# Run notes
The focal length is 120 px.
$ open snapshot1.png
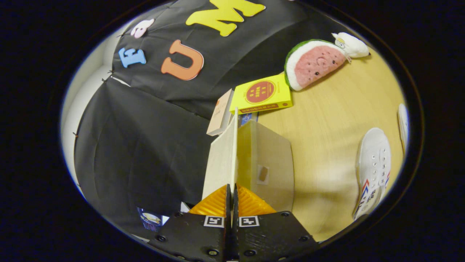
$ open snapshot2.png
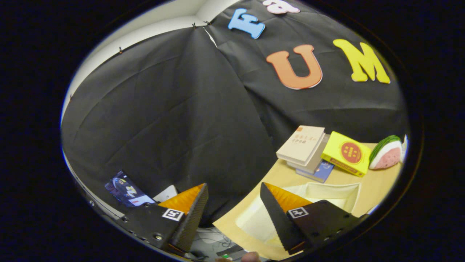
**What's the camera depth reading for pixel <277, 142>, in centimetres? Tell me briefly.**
It's roughly 104.7 cm from the lens.

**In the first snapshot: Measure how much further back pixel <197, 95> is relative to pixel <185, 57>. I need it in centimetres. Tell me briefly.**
By about 31.5 cm.

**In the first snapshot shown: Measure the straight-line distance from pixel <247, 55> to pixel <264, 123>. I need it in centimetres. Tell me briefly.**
My estimate is 46.6 cm.

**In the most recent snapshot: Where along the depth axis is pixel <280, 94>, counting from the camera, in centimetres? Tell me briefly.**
Looks like 75.3 cm.

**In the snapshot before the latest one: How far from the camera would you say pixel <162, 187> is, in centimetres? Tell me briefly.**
Estimated at 75.4 cm.

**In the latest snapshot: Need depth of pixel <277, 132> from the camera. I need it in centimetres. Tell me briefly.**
It's 98.4 cm away.

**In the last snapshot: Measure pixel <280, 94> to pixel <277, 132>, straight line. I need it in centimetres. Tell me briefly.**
About 38.8 cm.

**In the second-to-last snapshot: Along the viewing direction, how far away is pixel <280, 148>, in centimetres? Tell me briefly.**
It's 29.5 cm away.

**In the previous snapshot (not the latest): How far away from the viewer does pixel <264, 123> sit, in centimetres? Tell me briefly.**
51.0 cm, roughly.

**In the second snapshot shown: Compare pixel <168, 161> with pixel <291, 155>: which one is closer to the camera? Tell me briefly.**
Looks like pixel <291, 155>.

